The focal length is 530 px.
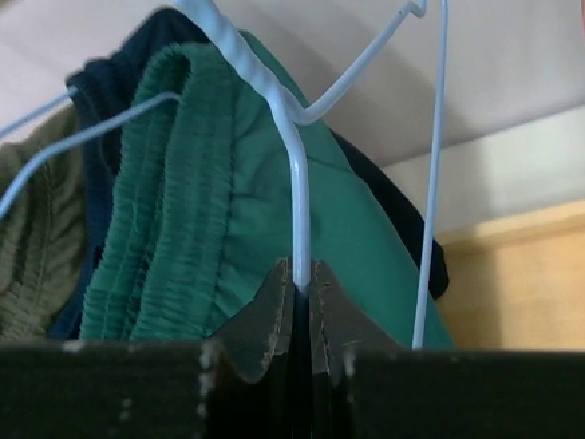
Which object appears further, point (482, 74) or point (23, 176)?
point (482, 74)

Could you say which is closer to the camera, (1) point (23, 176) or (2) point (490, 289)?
(1) point (23, 176)

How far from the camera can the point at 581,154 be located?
0.589 meters

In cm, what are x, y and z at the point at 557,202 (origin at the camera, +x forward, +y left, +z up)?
(58.6, -29.9, 2.0)

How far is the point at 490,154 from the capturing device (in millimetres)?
647

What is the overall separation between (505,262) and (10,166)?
0.499 m

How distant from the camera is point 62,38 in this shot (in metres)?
0.502

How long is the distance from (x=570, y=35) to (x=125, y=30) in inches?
16.91

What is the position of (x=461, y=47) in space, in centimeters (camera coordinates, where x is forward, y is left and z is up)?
(50.6, -16.6, 17.1)

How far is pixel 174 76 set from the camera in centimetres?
32.3

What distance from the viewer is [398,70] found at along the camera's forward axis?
1.776 feet

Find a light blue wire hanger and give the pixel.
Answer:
[300, 182]

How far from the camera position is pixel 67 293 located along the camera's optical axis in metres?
0.383

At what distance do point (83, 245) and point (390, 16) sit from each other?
326mm

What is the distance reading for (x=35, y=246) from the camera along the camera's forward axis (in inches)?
15.18

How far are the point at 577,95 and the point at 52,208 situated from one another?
55.1cm

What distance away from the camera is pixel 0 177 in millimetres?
373
